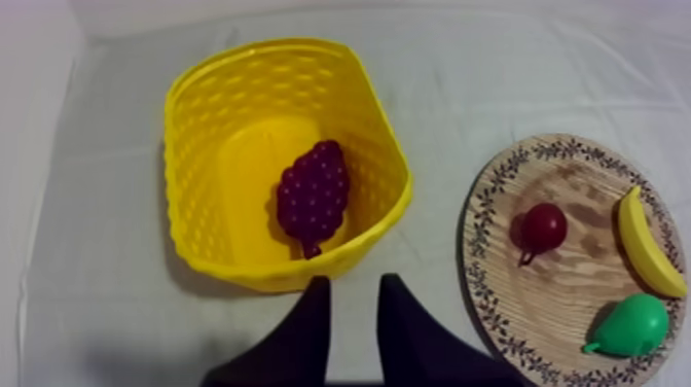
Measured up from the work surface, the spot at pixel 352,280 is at 0.0 in.
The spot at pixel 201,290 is 0.0 in above the work surface.
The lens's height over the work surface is 14.9 in.
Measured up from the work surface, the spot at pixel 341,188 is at 1.6 in.
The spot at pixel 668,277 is 1.7 in above the work surface.
